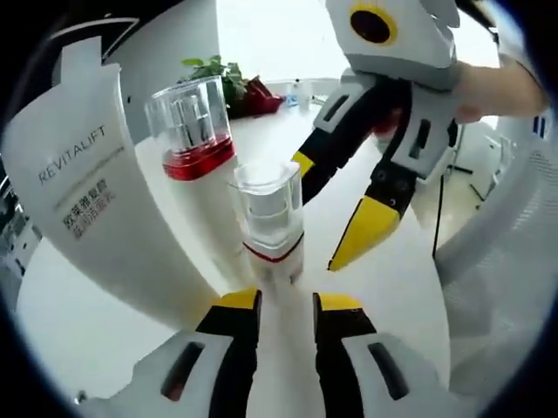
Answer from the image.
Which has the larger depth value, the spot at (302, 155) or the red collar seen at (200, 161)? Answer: the spot at (302, 155)
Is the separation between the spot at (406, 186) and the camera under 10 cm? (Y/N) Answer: Y
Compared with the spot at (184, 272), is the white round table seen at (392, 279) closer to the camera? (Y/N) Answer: N
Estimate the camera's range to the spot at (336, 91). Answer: 11 cm
